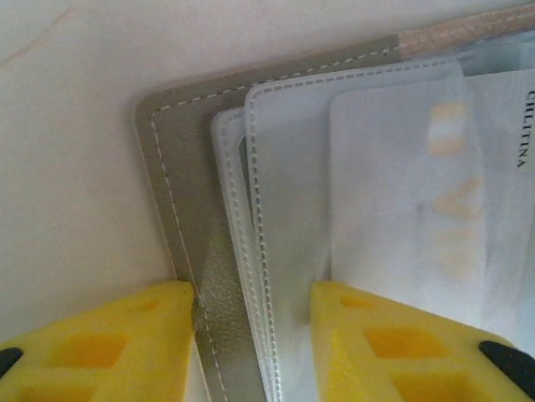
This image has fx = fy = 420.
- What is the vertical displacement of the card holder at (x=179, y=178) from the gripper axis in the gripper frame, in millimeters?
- up by 29 millimetres
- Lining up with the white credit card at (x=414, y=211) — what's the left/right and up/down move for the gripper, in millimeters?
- right by 40 millimetres, then up by 13 millimetres
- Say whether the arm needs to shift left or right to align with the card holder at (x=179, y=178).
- left
